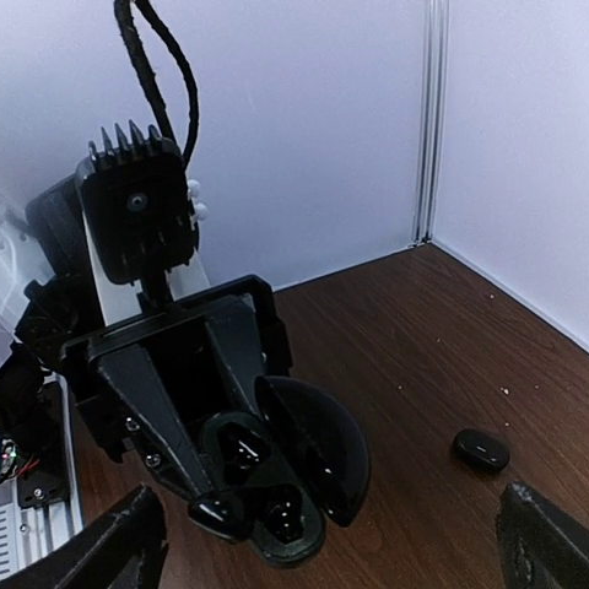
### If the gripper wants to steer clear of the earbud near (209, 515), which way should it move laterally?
right

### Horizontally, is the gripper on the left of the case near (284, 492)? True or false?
false

